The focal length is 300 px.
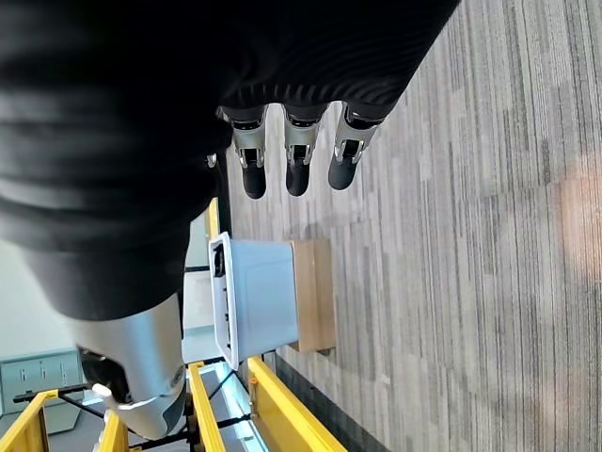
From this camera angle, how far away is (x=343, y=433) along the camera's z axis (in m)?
1.17

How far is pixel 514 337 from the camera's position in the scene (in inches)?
23.84

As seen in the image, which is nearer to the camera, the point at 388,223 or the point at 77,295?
the point at 77,295

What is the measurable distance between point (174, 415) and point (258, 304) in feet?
3.15

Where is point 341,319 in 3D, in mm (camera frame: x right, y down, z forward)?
(209, 300, 1123)

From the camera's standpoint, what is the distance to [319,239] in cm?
114.4

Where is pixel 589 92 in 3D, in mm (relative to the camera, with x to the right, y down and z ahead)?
(496, -242, 477)

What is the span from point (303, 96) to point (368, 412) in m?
1.17

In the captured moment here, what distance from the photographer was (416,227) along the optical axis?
31.42 inches

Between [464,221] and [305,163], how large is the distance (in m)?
0.65

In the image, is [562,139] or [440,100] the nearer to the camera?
[562,139]

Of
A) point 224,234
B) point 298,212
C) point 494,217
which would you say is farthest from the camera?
point 298,212

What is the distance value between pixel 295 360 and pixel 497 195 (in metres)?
1.20

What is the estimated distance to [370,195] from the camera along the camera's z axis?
37.09 inches

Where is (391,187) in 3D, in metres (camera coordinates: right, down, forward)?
(0.304, -0.152, 0.861)

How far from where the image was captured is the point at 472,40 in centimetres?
63.2

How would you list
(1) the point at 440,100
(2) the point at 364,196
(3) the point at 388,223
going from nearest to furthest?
(1) the point at 440,100, (3) the point at 388,223, (2) the point at 364,196

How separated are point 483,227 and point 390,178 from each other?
0.952 feet

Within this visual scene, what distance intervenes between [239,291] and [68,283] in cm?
97.2

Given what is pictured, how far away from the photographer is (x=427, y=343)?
2.588ft

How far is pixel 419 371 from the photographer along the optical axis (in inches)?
32.31

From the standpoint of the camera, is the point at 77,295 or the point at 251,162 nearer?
the point at 77,295

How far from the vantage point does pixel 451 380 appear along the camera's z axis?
73.3 centimetres
